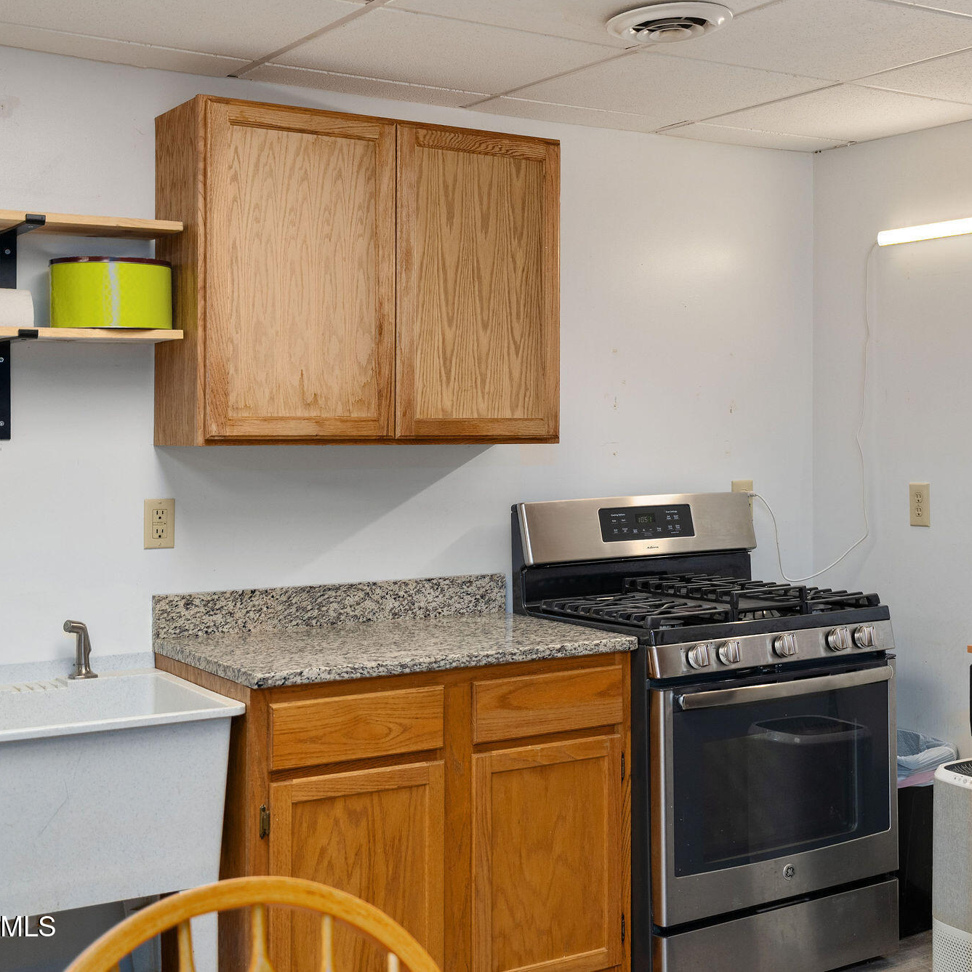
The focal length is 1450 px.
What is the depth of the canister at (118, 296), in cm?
319.9
